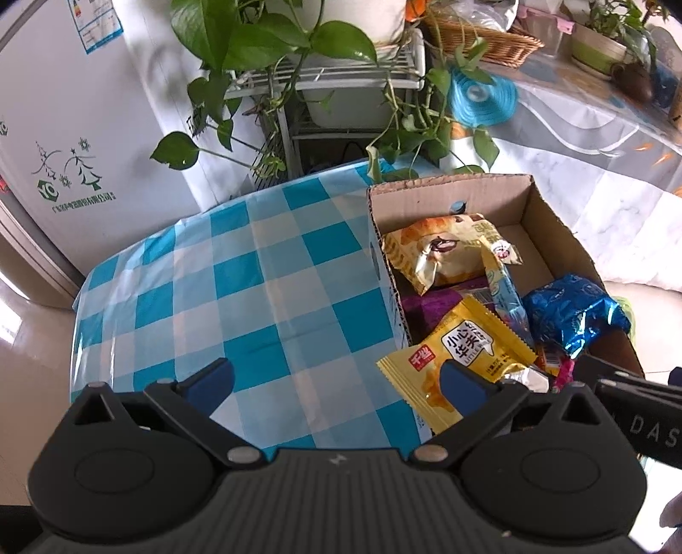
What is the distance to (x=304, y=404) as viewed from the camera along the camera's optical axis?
254mm

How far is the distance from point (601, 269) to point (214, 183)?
822 millimetres

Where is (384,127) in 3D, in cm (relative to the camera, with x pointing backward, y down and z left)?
(-58.2, -32.3, -9.4)

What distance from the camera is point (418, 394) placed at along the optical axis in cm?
17.4

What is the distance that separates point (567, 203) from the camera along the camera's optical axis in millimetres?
448

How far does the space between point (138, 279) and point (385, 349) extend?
0.325m

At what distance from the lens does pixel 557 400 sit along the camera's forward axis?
73mm

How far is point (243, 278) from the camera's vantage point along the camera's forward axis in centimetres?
34.2

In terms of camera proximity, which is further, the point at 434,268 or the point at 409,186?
the point at 409,186

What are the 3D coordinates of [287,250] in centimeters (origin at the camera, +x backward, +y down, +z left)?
(-36.0, -4.1, 5.8)

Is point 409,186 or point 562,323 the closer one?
point 562,323

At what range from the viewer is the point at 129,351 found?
0.296m

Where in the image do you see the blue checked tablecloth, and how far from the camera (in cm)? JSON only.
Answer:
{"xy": [239, 272], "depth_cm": 34.7}

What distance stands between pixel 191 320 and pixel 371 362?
194 millimetres

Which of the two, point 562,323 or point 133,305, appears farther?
point 133,305

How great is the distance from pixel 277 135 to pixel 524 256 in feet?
1.735

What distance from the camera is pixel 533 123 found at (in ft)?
1.151

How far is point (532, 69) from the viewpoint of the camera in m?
0.355
